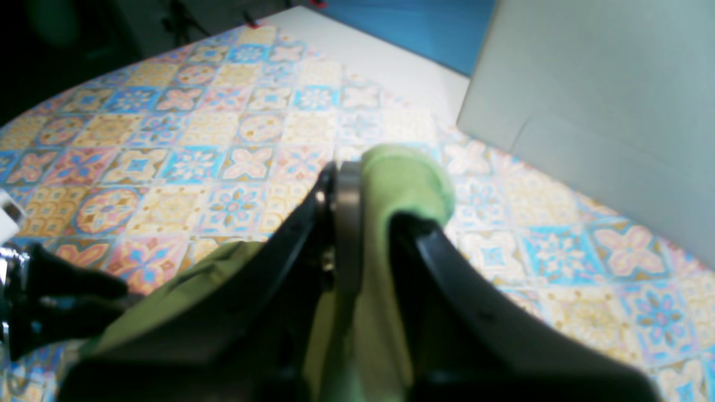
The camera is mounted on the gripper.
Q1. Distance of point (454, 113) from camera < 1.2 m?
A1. Yes

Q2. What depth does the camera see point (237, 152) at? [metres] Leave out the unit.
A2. 0.50

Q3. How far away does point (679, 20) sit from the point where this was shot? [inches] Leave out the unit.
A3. 11

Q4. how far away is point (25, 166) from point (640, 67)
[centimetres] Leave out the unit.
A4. 85

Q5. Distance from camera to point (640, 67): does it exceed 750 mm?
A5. No

